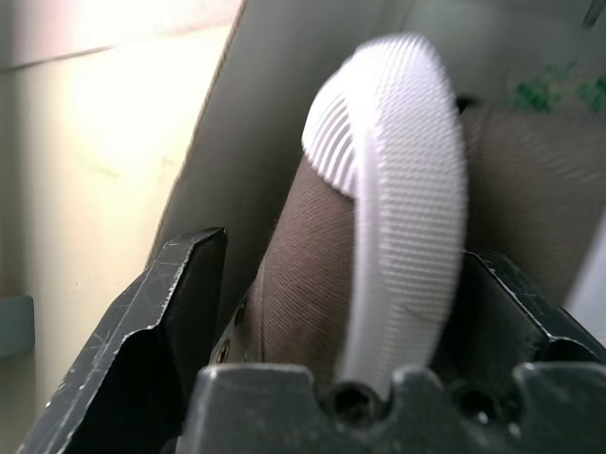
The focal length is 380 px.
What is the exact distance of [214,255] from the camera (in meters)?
0.09

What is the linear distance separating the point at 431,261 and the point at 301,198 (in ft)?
0.10

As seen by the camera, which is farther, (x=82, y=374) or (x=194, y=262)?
(x=194, y=262)

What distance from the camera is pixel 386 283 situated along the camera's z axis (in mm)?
66

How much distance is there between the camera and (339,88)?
75mm

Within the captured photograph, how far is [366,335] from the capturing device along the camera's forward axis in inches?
2.69

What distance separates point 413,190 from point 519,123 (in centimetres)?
3.7

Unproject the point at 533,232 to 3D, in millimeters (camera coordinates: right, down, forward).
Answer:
(51, 1, 81)

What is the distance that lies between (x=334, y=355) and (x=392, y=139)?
0.142ft

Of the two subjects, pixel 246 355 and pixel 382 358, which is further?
pixel 246 355

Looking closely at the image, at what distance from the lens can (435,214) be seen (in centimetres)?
6.5

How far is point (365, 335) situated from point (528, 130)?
2.24 inches

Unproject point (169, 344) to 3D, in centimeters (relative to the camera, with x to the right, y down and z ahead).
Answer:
(-2.1, 2.0, 6.2)

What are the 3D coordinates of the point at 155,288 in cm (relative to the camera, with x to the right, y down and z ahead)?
(-2.6, 1.1, 6.8)

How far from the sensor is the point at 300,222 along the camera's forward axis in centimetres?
8.2

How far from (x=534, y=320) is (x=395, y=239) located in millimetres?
27

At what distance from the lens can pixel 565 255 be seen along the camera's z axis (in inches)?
3.15

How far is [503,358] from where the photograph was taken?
6.9 cm

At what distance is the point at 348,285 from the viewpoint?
72 mm

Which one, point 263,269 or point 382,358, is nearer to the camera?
point 382,358
